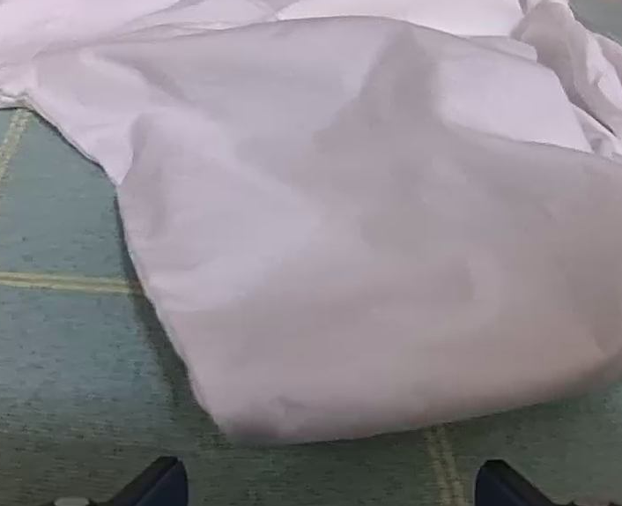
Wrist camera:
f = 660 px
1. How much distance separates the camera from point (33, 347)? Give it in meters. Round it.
~0.19 metres
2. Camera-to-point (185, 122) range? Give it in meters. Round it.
~0.24 metres
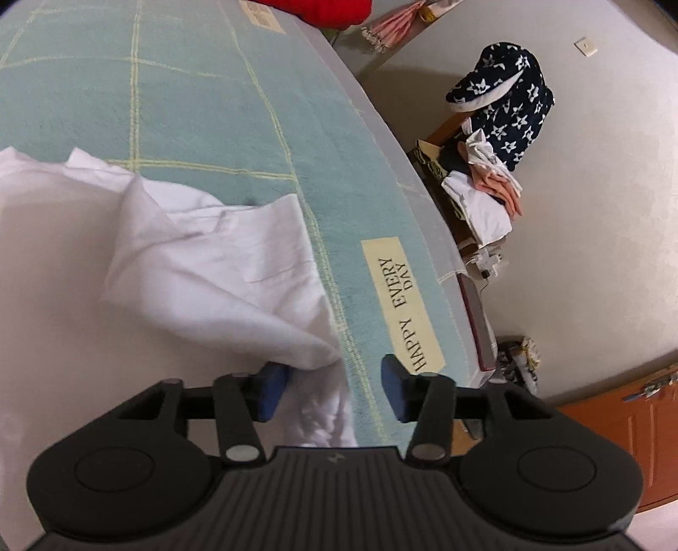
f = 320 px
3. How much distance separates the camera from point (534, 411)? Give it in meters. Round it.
~0.07 metres
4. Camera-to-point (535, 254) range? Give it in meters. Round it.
~1.12 metres
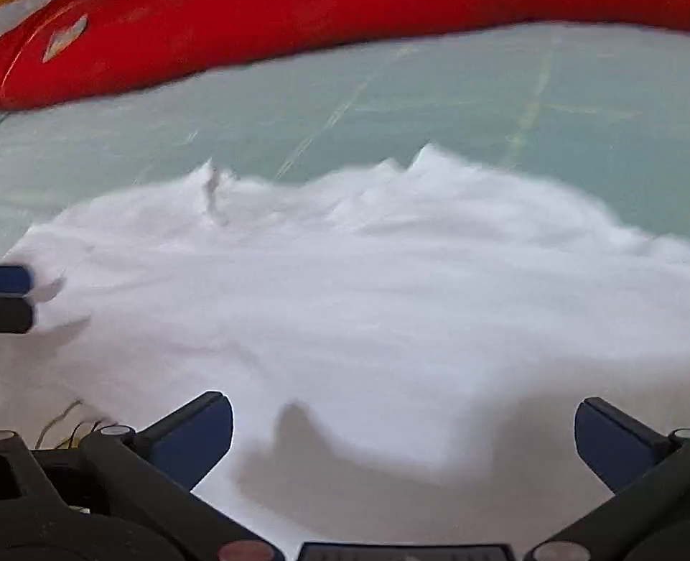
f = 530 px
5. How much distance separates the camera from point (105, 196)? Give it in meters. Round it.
~0.42 metres
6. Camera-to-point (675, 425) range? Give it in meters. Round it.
~0.15 metres
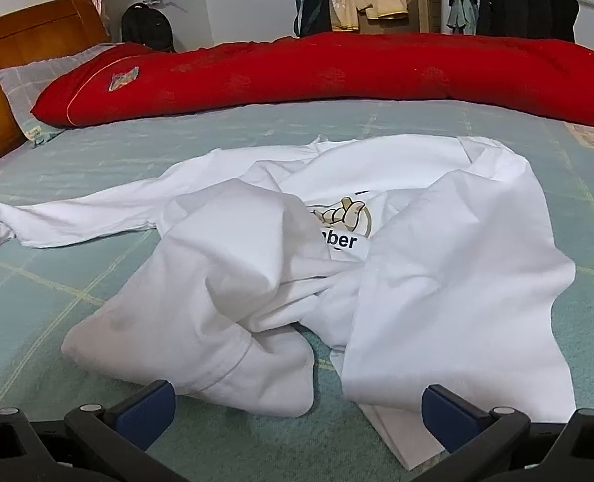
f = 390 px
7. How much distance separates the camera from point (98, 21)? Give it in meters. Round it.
~1.41 metres
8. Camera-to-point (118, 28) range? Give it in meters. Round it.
~1.63 metres
